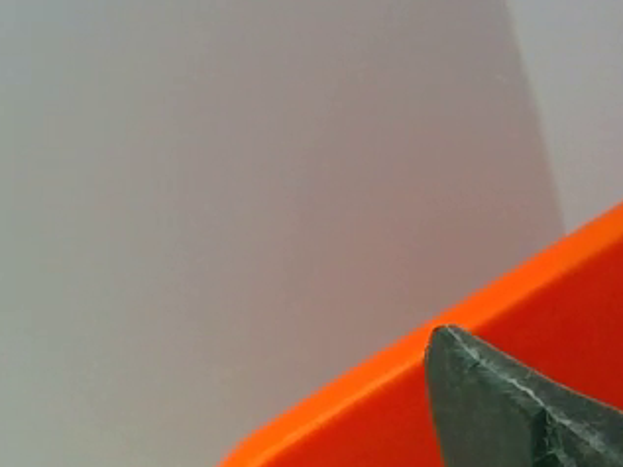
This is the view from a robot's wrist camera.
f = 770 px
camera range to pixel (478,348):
13.0cm
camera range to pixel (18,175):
38.3cm
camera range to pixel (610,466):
8.2cm
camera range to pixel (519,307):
35.0cm
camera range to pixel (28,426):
44.5cm
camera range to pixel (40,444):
45.3cm
